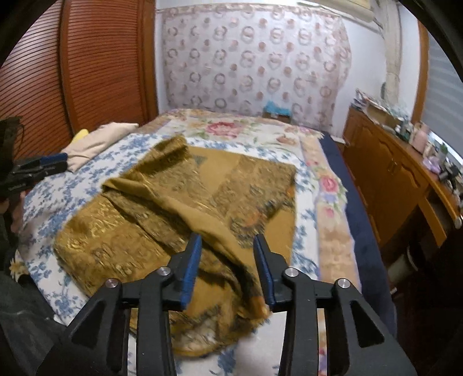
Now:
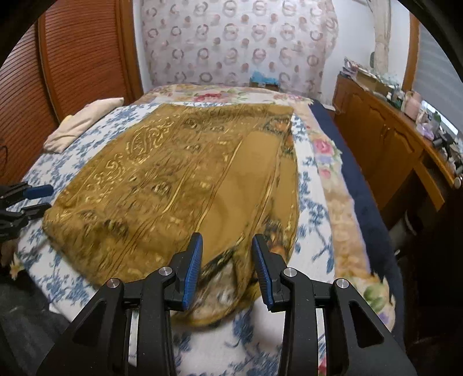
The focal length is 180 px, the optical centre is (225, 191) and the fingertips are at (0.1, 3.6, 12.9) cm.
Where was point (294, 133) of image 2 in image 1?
[297, 182]
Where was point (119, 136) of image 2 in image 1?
[131, 168]
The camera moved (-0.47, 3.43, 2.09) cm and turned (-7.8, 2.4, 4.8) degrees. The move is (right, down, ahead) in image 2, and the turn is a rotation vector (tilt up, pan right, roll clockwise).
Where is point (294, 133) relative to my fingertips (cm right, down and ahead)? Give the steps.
In image 1: (297, 182)
Lens distortion: too large to triangulate
Depth ≈ 29.9 cm
Right of the camera ≈ 12.6 cm
Down from the camera ≈ -10.7 cm
Offset = (right, down, depth) - fingertips = (12.6, -10.7, 29.9) - (0.1, 3.6, 12.9) = (12.5, -14.3, 17.0) cm
Would the fingertips close on that exact spot? no
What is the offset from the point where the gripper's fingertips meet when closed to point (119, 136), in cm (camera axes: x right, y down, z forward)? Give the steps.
In image 1: (131, 168)
Lens distortion: too large to triangulate
Depth ≈ 24.9 cm
Right of the camera ≈ -17.4 cm
Down from the camera ≈ -9.1 cm
Offset = (right, down, depth) - fingertips = (-17.4, -9.1, 24.9) - (0.1, 3.6, 12.9) = (-17.5, -12.7, 12.0) cm
Would the fingertips close on that exact spot? no
